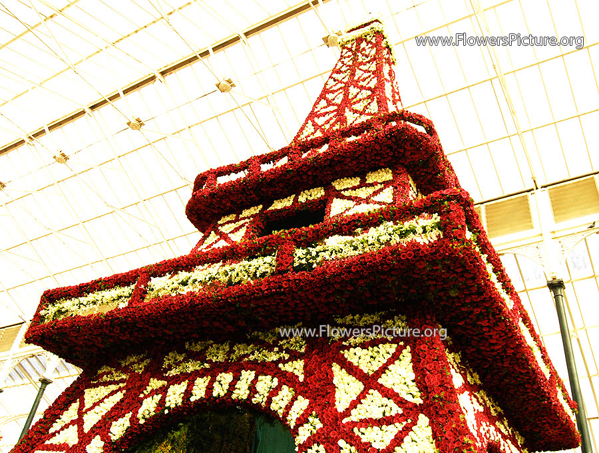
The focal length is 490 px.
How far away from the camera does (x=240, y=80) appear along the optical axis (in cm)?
2933

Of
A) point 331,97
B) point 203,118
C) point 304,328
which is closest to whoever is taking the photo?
point 304,328

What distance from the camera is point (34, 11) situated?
24.2 m

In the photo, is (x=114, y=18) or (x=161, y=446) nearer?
(x=161, y=446)

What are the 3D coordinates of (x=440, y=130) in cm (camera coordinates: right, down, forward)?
(821, -563, 2880)

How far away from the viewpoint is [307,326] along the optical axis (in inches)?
385

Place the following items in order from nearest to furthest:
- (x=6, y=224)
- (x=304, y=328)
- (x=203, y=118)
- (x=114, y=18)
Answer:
(x=304, y=328) → (x=114, y=18) → (x=203, y=118) → (x=6, y=224)

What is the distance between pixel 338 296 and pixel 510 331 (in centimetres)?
321

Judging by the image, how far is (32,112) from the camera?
3045cm

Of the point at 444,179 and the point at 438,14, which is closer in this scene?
the point at 444,179

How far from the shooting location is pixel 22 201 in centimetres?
3591

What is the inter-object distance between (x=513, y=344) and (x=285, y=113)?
2296 cm

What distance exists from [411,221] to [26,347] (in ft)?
106

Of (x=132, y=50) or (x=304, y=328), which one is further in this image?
(x=132, y=50)

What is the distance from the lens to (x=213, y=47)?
27641mm

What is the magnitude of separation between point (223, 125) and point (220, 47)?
483cm

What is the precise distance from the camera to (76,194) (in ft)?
115

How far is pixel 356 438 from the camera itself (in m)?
7.94

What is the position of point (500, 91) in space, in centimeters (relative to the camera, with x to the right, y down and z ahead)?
(1106, -742, 2712)

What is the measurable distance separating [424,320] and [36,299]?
38930mm

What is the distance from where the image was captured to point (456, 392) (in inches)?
317

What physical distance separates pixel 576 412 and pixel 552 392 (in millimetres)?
2778

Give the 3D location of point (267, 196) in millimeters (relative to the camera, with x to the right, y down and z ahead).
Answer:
(-944, -876, 14438)
